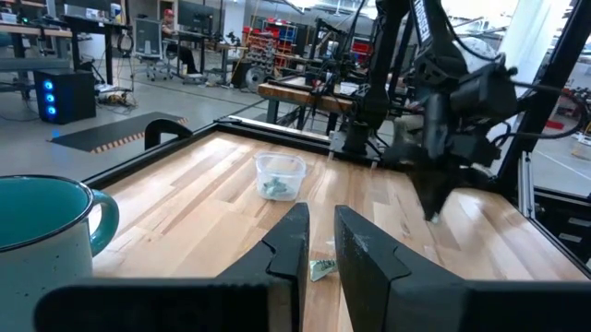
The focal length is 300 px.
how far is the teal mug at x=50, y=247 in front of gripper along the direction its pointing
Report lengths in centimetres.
8.2
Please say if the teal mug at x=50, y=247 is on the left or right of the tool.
left
